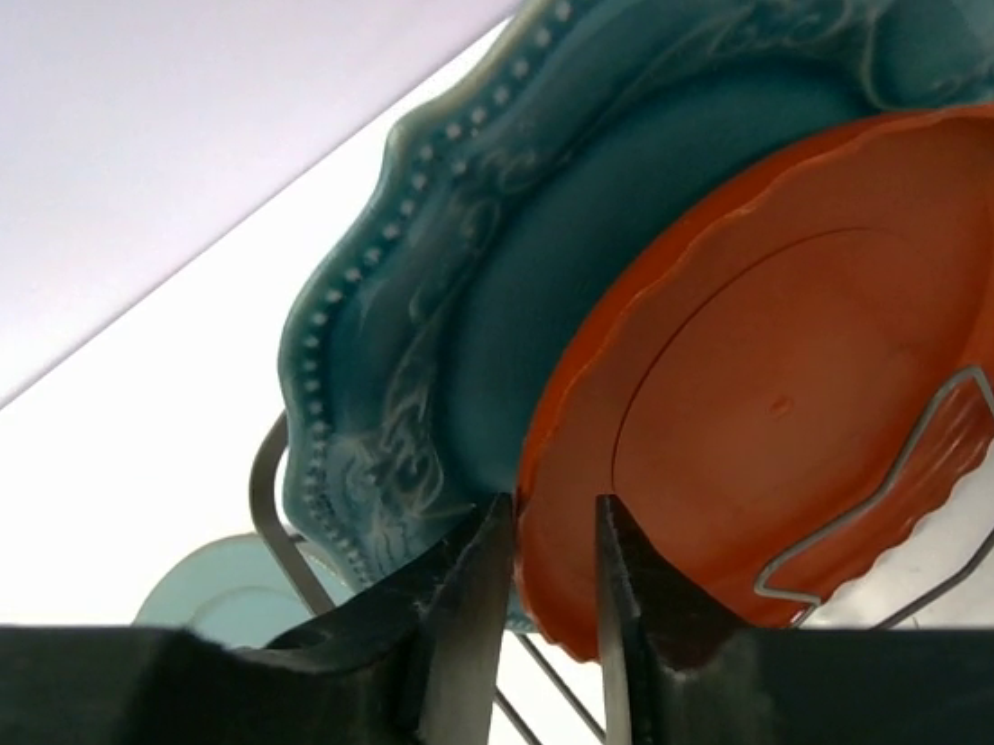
Suppose the dish rack at (993,560) moved straight down the image without any sideways drift. Would it end up in the left half of the frame? Return JSON. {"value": "no"}
If the robot was trying to centre the red-orange plate at (745,388), did its aim overshoot to the right? Return JSON. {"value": "no"}
